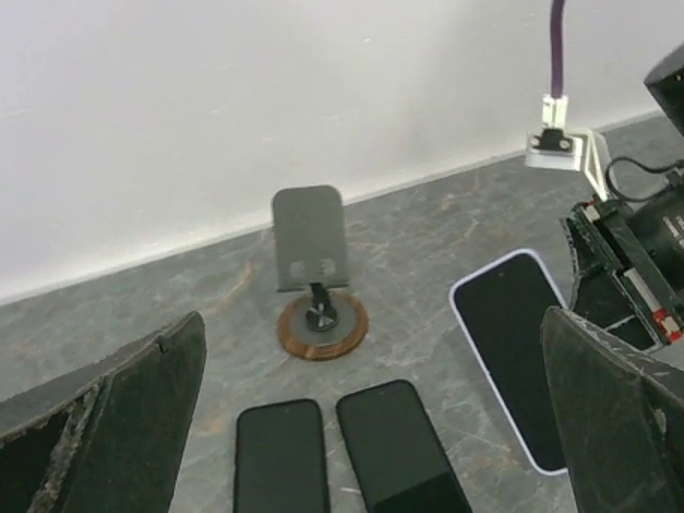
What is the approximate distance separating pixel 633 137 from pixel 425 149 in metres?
0.318

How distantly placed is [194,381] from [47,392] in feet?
0.157

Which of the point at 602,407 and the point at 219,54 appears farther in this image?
the point at 219,54

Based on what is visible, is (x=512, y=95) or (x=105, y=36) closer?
(x=105, y=36)

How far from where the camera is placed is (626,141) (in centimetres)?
83.3

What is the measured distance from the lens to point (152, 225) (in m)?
0.734

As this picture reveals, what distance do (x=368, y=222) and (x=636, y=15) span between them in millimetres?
491

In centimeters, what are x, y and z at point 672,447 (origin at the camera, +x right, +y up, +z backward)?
(4.8, -2.8, -8.1)

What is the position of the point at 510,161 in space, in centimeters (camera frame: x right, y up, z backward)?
(23.9, 13.5, -81.7)

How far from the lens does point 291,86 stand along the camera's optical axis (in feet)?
2.268

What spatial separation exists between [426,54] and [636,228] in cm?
45.4

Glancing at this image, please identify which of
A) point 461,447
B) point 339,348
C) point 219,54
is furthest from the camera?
point 219,54

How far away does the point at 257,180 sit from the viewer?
2.459 ft

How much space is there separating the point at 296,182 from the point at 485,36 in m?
0.307

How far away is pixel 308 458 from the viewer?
19.30 inches

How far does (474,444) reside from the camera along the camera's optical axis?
494 mm

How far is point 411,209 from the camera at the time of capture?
0.755 metres

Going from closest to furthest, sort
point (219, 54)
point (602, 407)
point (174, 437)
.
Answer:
point (602, 407) < point (174, 437) < point (219, 54)

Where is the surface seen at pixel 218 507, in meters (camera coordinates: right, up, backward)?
(-0.099, -0.202, -0.478)

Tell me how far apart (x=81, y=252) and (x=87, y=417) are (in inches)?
27.12

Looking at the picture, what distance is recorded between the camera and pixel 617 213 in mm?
341

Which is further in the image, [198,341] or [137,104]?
[137,104]

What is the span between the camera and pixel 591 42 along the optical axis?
2.630 ft
